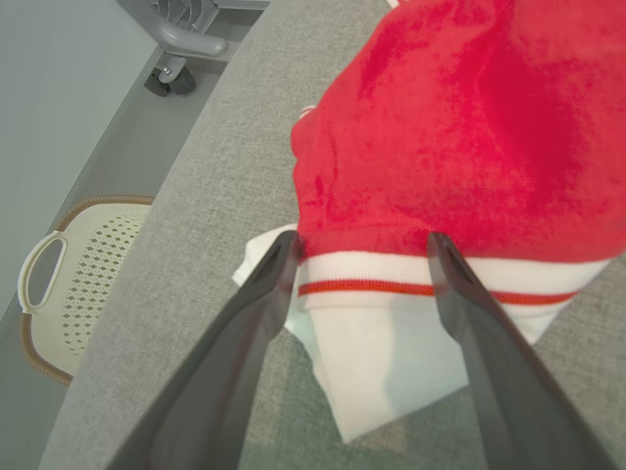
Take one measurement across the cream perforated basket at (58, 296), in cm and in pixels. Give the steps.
Actual size ≈ 23.5 cm
Edges: (29, 362), (104, 196)
Size in pixels = √((104 − 29)² + (362 − 196)²) = 182 px
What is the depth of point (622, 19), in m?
0.080
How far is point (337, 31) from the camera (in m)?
0.169
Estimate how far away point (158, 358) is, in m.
0.132
